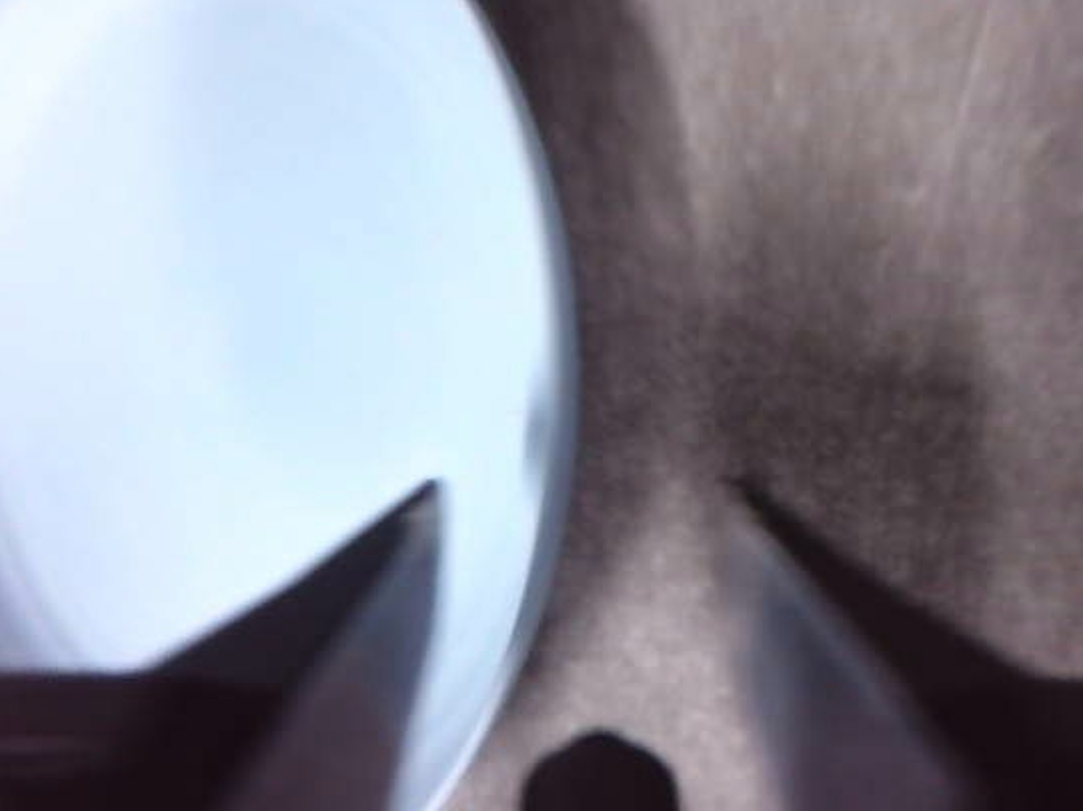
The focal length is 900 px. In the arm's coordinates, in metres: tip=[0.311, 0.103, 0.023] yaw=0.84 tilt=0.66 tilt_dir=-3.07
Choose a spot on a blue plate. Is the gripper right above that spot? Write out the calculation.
Blue plate: at (233, 249)
Going straight down, the gripper lands at: (644, 489)
Error right in the picture ~ -0.093 m
Error up in the picture ~ 0.045 m
Picture right, in the arm's axes = (cos(yaw), sin(yaw)) = (cos(0.84), sin(0.84)) = (0.667, 0.745)
Picture up, in the arm's axes = (-sin(yaw), cos(yaw)) = (-0.745, 0.667)
Move = error right * picture right + error up * picture up = -0.093 * (0.667, 0.745) + 0.045 * (-0.745, 0.667) = (-0.096, -0.039) m
New position = tip + move = (0.311, 0.103) + (-0.096, -0.039) = (0.215, 0.064) m
Distance to move = sqrt((-0.096)**2 + (-0.039)**2) = 0.104 m
Lined up (within 0.02 m)? 0.104 >= 0.02, so no
